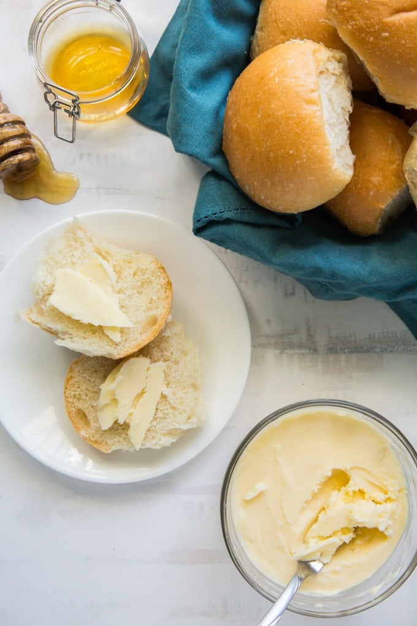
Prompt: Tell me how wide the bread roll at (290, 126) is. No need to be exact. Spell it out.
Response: Eighty-one millimetres.

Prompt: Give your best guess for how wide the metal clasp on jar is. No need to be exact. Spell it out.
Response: Sixteen millimetres.

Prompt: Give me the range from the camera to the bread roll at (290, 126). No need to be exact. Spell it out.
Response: Three hundred ninety-eight millimetres.

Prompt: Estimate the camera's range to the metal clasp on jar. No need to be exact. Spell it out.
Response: Four hundred fifty-nine millimetres.

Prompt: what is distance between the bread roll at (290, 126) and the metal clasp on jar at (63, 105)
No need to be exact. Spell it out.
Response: One hundred thirty-four millimetres.

